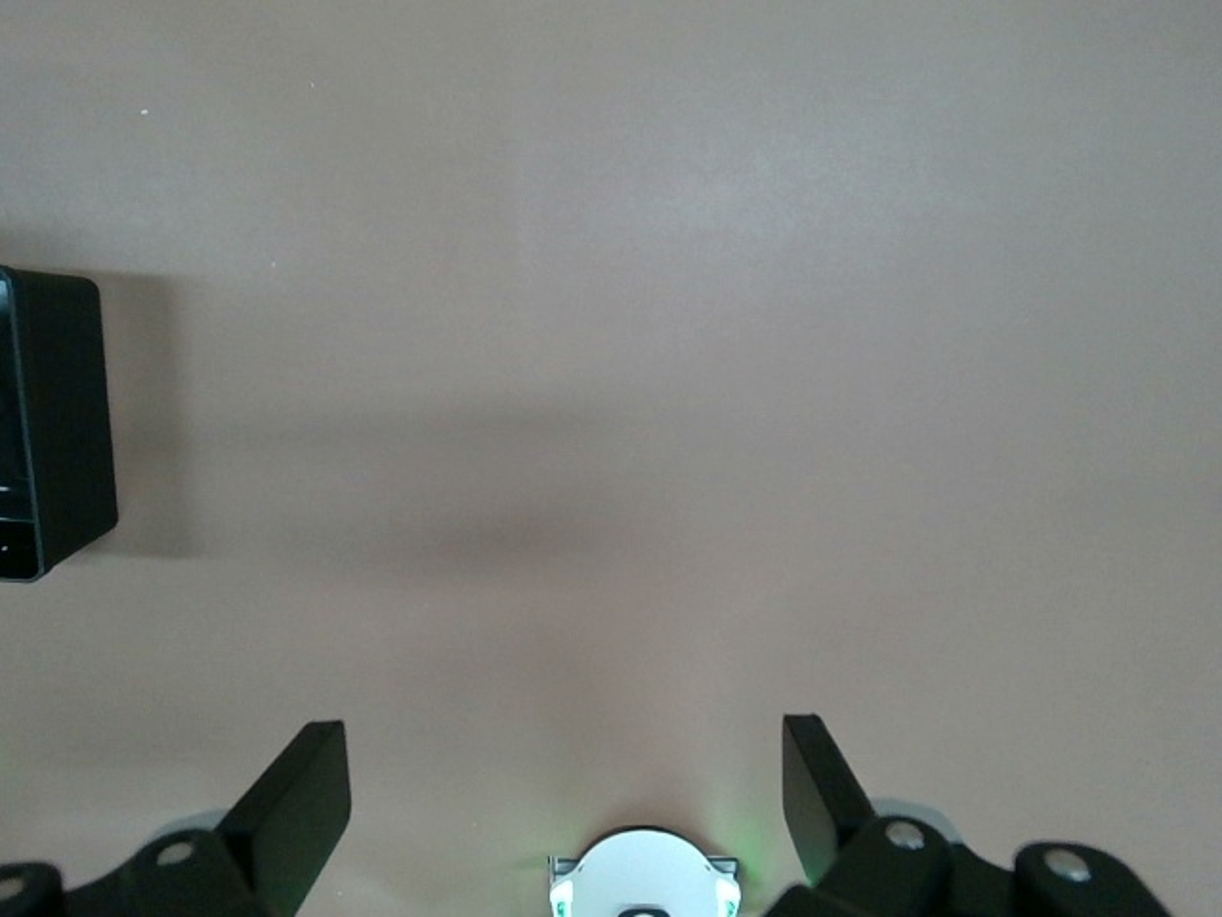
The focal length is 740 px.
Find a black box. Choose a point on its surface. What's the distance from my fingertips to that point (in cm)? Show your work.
Where the fingertips would meet: pixel (567, 730), depth ≈ 16.4 cm
Black box: pixel (58, 453), depth ≈ 55.5 cm
Ahead = object depth - fingertip depth = 55.5 - 16.4 = 39.1 cm
Right of the fingertips ≈ -41.3 cm
Down from the fingertips ≈ -6.6 cm
Distance = √(ahead² + right² + down²) = √(39.1² + (-41.3)² + (-6.6)²) = 57.3 cm
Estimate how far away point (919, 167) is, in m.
0.57
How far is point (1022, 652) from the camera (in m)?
0.67
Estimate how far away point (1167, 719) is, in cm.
67.6
